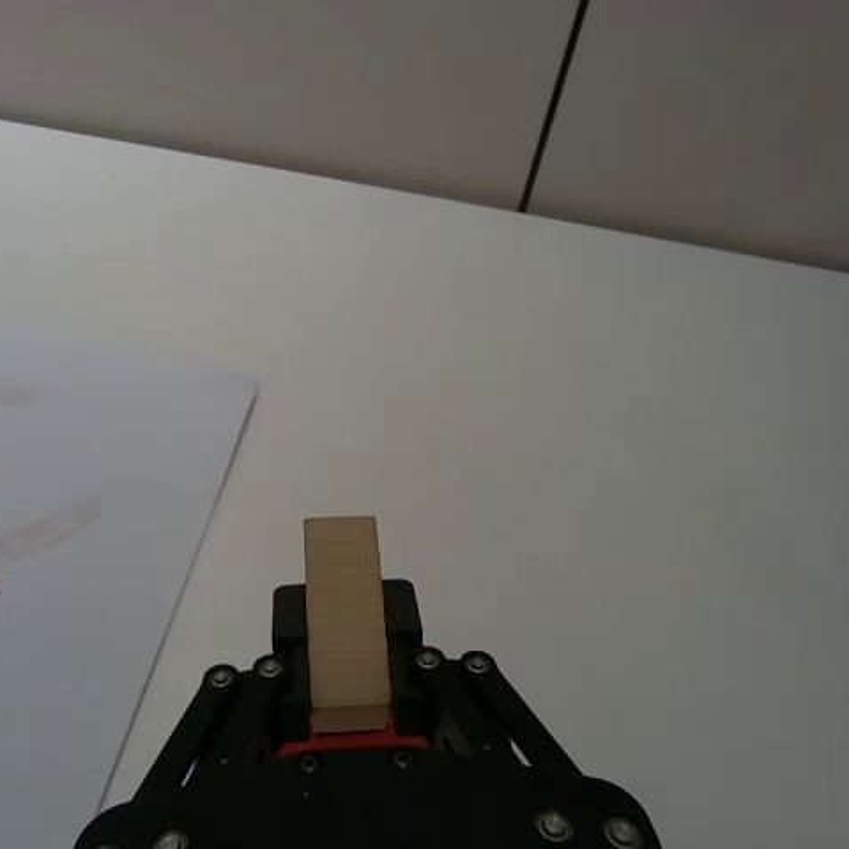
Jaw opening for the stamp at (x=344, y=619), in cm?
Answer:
My estimate is 1.8 cm.
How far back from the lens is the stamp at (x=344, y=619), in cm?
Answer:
Roughly 15.9 cm.
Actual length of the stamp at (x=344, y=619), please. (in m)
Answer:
Around 0.048 m long.
